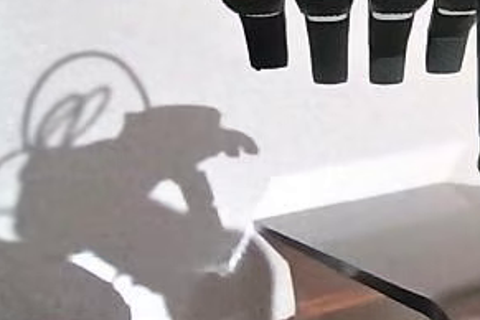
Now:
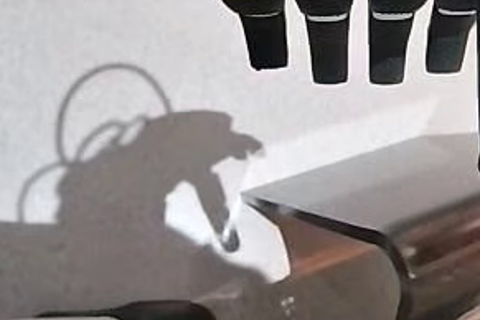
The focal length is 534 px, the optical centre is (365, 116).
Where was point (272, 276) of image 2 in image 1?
[276, 314]
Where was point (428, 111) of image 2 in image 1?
[451, 158]
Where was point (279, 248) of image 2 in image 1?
[286, 285]
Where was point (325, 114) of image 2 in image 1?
[352, 148]
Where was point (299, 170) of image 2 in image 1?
[318, 204]
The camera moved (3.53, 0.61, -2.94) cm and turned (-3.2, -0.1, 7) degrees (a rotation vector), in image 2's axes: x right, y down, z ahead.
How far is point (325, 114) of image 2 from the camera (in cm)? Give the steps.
In image 1: (352, 148)
Lens distortion: small
Corrected for the turn = (352, 148) rotated by (3.2, 0.1, -7) degrees = (355, 119)
Shift in x = 355 - 325 = 30 px
Pixels from centre = 355 - 365 = -10 px
Depth = (focal length × move right - pixels from centre × move ahead) / shift = (534 × 3.53 - (-10) × (-2.94)) / 30 = (1885.02 - 29.4) / 30 = 1855.62 / 30 = 61.9 cm
